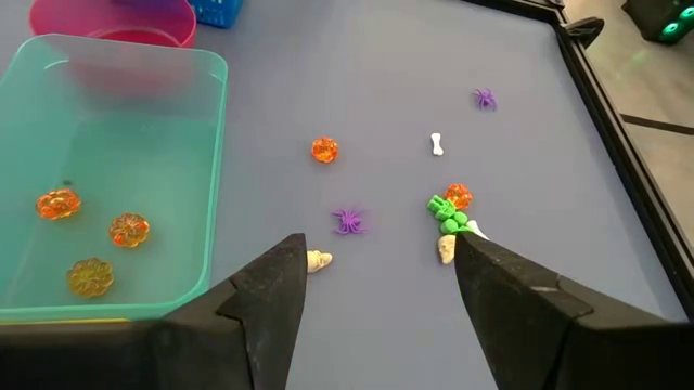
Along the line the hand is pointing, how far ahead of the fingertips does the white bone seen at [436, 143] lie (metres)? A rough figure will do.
0.25 m.
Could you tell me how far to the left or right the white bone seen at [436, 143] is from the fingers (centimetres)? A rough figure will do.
From here, 8 cm to the right.
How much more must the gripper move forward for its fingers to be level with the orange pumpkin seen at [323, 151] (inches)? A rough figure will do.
About 8 in, forward only.
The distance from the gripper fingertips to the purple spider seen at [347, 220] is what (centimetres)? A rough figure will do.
I'd put it at 17 cm.
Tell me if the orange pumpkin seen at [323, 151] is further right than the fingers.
No.
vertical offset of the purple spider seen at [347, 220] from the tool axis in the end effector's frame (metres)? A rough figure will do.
Move 0.06 m down.
